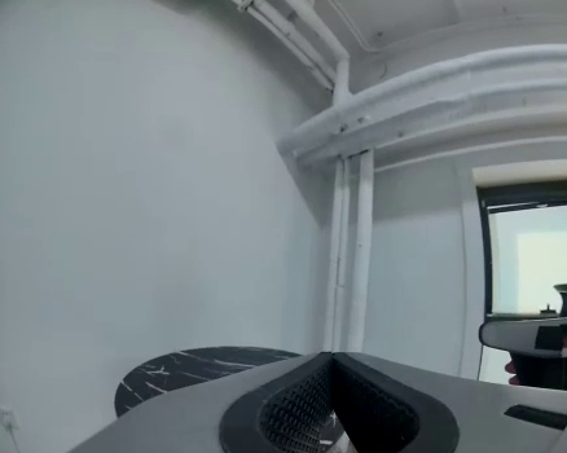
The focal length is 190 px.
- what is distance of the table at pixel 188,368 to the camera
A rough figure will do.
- Roughly 60 cm.
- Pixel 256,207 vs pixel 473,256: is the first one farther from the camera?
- Yes.
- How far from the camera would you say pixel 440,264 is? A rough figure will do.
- Roughly 79 cm.
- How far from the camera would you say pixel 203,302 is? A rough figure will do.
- Roughly 90 cm.
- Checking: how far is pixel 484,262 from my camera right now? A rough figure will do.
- Roughly 64 cm.
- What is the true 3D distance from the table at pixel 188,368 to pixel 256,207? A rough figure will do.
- Roughly 87 cm.
